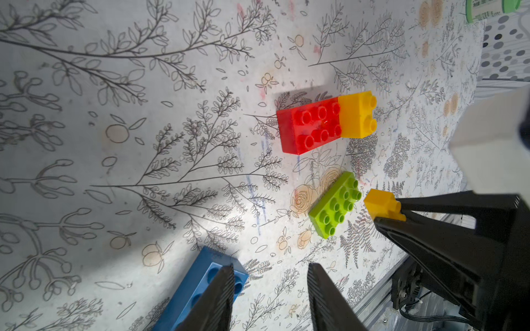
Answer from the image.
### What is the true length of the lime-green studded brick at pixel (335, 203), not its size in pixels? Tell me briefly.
0.064 metres, roughly.

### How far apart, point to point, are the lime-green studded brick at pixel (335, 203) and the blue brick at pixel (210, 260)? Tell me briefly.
~0.119 metres

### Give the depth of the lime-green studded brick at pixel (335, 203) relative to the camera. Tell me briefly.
Close to 0.178 metres.

